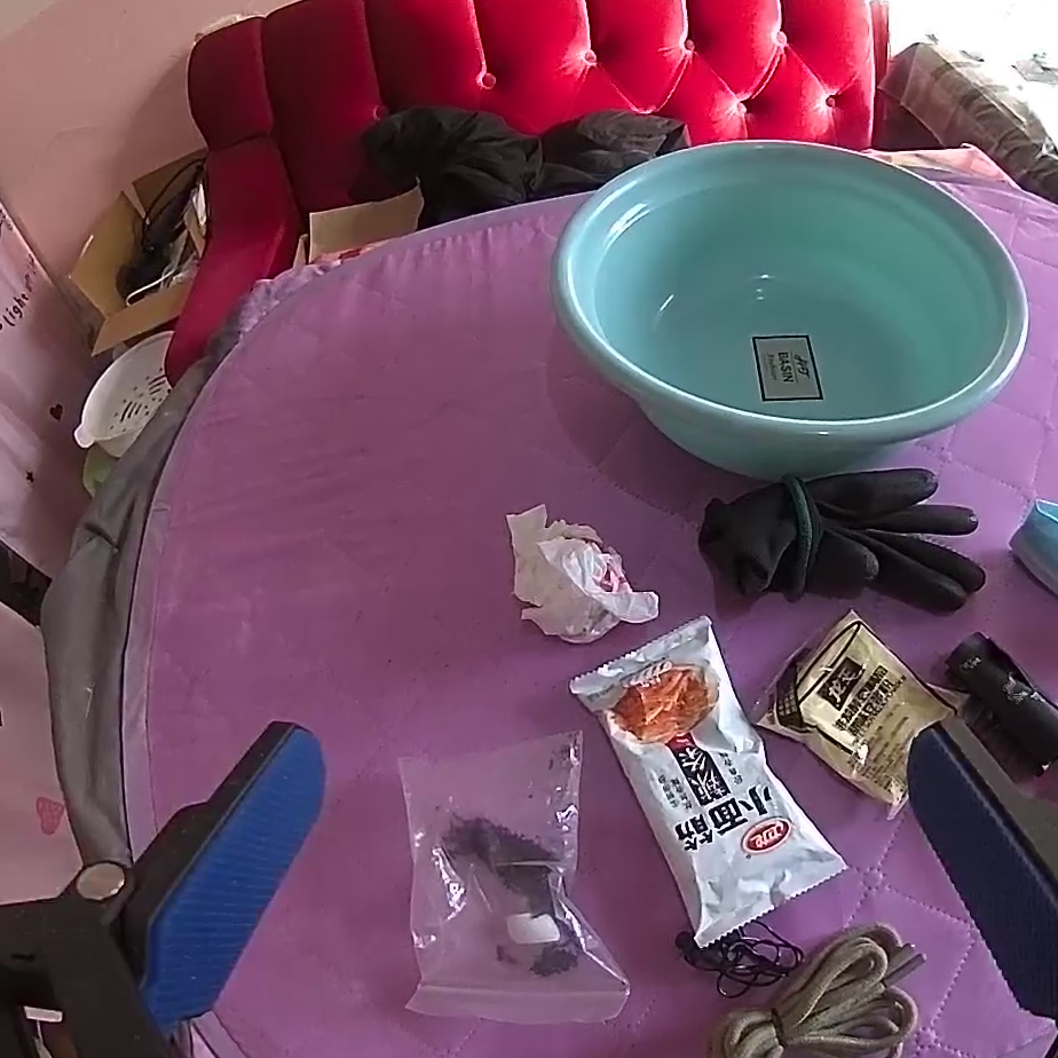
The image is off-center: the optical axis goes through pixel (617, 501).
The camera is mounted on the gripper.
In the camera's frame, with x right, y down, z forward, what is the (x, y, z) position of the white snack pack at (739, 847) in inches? (2.2, 5.4, 11.0)
